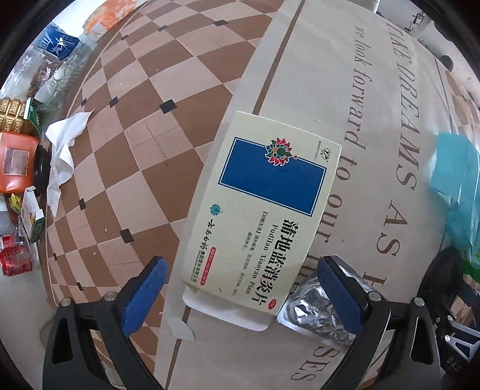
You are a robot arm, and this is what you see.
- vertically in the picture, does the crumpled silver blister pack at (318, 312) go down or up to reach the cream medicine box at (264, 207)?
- up
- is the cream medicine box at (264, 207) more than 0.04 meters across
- yes
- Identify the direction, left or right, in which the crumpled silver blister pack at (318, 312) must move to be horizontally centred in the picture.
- left
